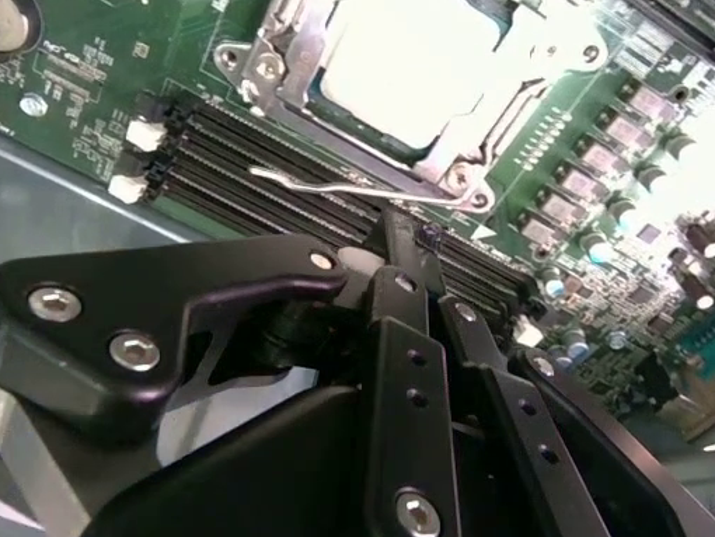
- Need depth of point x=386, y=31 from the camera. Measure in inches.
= 6.2
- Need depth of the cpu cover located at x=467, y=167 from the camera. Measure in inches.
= 7.1
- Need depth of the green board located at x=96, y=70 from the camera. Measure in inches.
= 7.0
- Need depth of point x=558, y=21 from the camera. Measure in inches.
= 6.3
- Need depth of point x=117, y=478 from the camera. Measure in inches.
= 2.6
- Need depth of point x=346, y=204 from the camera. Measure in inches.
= 7.7
